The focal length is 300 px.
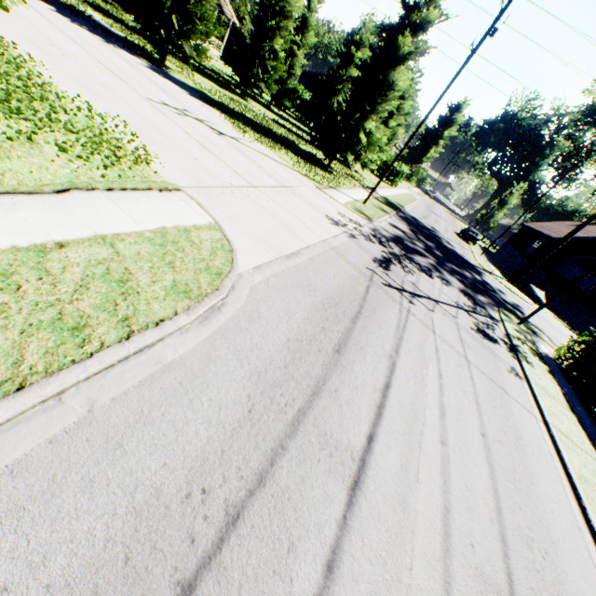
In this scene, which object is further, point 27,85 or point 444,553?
point 27,85

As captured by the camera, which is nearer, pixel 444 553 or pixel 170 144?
pixel 444 553

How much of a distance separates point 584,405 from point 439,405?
11.0m

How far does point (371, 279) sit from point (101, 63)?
13.7 metres

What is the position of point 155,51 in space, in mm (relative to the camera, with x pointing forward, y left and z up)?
(20234, 9643, 16725)

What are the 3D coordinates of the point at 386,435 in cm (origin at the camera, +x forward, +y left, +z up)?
(518, -153, -239)

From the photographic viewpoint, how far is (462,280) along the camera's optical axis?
61.9 feet

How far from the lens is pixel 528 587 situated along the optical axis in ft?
14.7

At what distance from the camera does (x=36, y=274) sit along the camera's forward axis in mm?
3811

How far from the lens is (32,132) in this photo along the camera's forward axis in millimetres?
6074

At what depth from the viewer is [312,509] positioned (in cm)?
361

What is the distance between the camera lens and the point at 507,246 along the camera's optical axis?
156 feet

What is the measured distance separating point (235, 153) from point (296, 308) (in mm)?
9334

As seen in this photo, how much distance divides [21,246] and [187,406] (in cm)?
311

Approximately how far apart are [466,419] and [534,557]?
98.2 inches

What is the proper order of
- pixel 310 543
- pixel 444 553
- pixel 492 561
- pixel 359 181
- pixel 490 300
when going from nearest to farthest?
pixel 310 543 < pixel 444 553 < pixel 492 561 < pixel 490 300 < pixel 359 181

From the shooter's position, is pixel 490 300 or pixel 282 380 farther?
pixel 490 300

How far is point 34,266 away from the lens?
3873 millimetres

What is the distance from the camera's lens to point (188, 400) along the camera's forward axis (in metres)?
3.79

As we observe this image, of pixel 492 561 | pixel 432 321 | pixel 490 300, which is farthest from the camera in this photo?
pixel 490 300

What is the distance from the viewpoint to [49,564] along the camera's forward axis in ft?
7.46

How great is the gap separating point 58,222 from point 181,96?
1381 centimetres

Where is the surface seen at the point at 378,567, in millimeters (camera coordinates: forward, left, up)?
(3521, -952, -3186)
